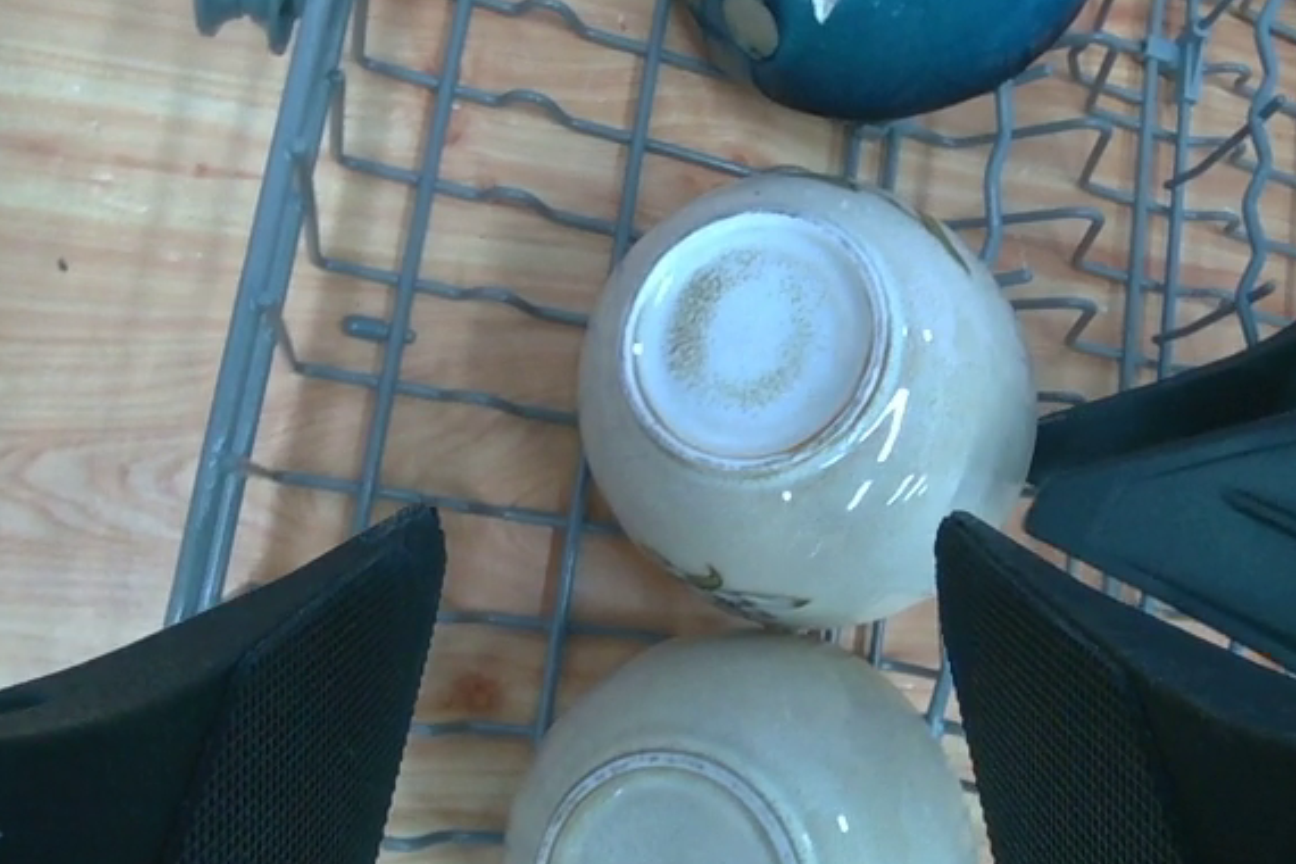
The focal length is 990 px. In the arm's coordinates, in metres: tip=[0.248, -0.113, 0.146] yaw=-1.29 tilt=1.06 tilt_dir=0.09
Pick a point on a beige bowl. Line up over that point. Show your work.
Beige bowl: at (740, 801)
Spot straight below the gripper: (528, 540)
Offset right in the image ≈ 0.029 m
Offset up in the image ≈ -0.051 m
Image right, in the arm's axes = (cos(yaw), sin(yaw)) = (cos(-1.29), sin(-1.29)) = (0.277, -0.961)
Image up, in the arm's axes = (-sin(yaw), cos(yaw)) = (0.961, 0.277)
Move = offset right × image right + offset up × image up = 0.029 × (0.277, -0.961) + (-0.051) × (0.961, 0.277) = (-0.041, -0.042) m
Goal = tip + move = (0.248, -0.113) + (-0.041, -0.042) = (0.207, -0.155) m
Distance to move = √((-0.041)² + (-0.042)²) = 0.059 m
Lined up to begin with (within 0.02 m)? 0.059 ≥ 0.02, so no
